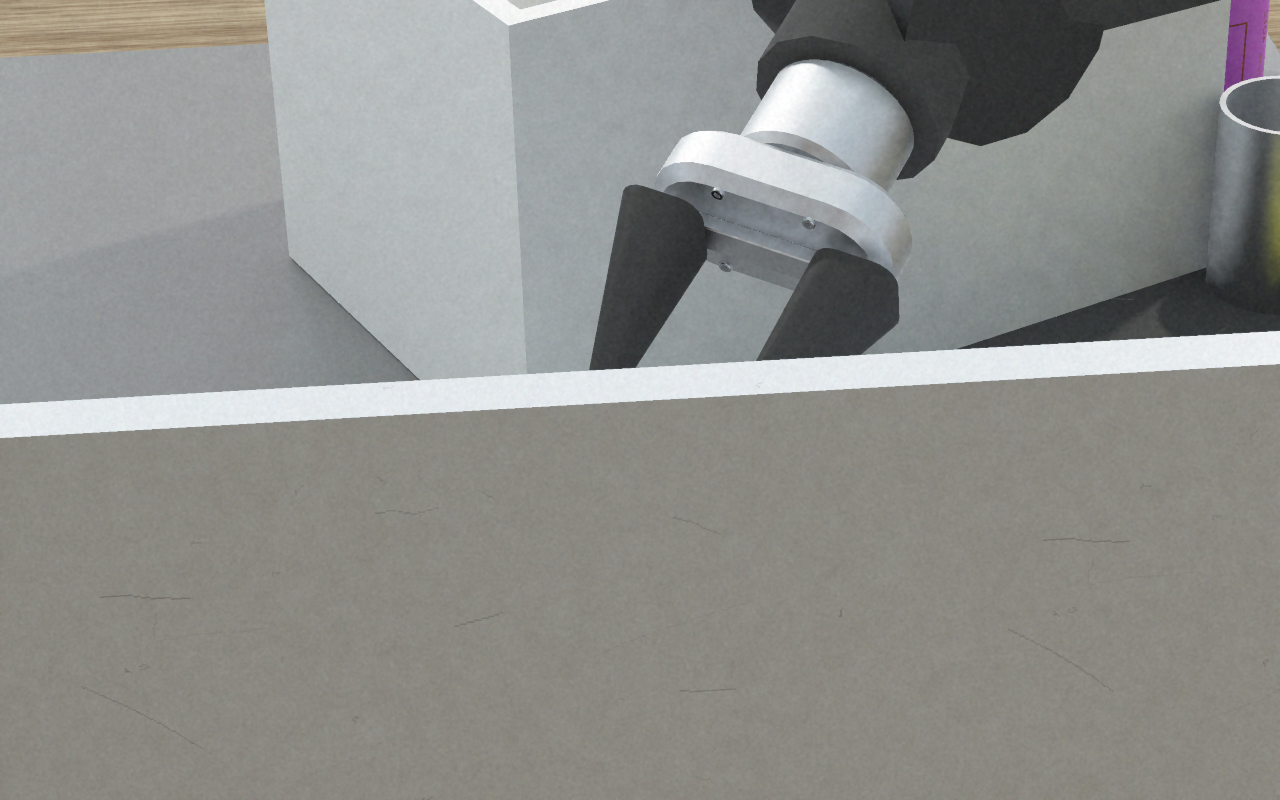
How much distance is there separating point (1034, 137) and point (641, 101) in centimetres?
21.9

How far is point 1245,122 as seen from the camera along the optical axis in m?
1.398

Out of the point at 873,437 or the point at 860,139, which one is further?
the point at 860,139

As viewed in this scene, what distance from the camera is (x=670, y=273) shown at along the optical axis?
1.012 meters

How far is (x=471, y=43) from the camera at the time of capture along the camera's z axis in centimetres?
124.2

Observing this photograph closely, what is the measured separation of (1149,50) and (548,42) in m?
0.325

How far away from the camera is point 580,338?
1.294 m

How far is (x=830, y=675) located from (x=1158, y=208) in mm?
552

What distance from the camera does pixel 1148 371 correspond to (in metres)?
0.905

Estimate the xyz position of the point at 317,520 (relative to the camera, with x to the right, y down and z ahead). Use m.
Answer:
(-0.098, 0.037, 0.912)

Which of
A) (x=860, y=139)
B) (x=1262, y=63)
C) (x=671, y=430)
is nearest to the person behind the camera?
(x=671, y=430)

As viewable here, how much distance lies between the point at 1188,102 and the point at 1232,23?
0.199 m

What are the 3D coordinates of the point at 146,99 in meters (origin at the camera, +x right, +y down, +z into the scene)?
(-0.278, -0.169, 1.684)

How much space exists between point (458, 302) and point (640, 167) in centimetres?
11.6

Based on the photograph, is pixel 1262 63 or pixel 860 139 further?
pixel 1262 63

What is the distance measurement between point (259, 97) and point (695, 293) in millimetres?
454

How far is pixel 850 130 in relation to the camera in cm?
102.4

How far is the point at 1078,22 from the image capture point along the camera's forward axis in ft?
3.530

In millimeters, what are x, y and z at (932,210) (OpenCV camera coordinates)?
(134, -87, 1366)

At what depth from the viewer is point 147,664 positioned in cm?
93.5

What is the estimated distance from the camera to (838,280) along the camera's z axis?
995mm

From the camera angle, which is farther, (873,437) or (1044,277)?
(1044,277)

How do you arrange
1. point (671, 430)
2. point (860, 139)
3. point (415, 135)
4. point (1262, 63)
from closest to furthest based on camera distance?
1. point (671, 430)
2. point (860, 139)
3. point (415, 135)
4. point (1262, 63)
